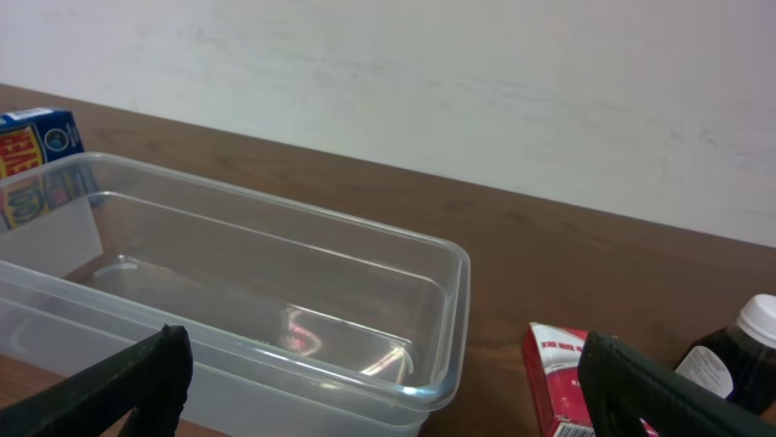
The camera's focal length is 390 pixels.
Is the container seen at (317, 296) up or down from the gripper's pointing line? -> The gripper should go down.
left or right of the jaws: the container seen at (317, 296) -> Left, judging by the image.
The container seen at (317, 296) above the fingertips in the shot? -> Yes.
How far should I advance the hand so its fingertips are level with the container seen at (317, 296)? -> Approximately 21.1 centimeters.
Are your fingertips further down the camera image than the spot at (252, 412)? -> No.
